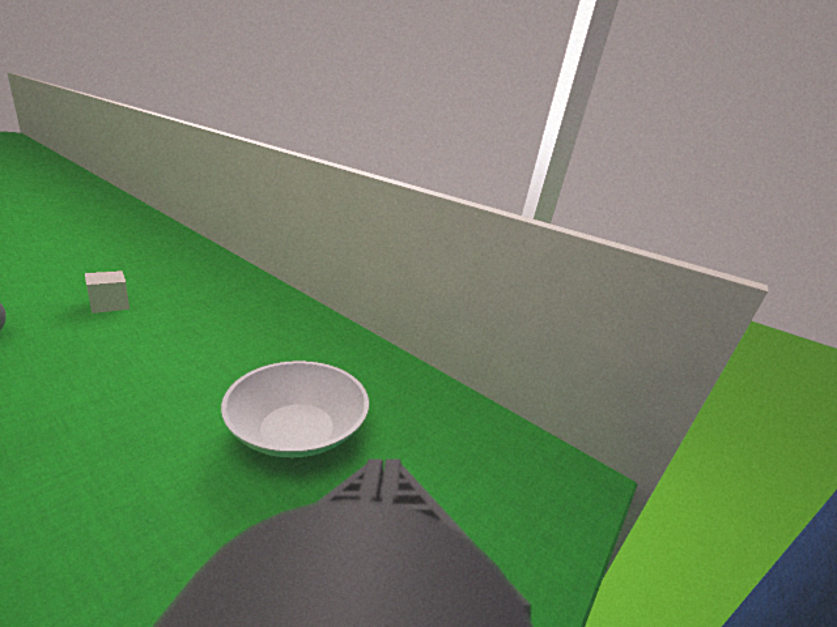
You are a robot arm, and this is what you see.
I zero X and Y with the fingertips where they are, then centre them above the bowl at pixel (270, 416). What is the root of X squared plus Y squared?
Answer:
~0.127m.
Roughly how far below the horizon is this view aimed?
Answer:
~24 degrees.
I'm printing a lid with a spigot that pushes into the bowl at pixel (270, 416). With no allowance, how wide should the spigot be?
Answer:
~0.090m.
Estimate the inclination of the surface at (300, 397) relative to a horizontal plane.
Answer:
~37 degrees.
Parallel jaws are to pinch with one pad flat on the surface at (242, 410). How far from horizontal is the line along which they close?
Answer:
~43 degrees.
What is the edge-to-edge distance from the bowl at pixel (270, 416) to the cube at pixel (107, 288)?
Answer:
~0.199m.
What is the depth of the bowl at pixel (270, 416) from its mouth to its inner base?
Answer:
~0.024m.
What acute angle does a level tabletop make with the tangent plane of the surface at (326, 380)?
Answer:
~53 degrees.
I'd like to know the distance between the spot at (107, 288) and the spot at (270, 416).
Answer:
~0.231m.
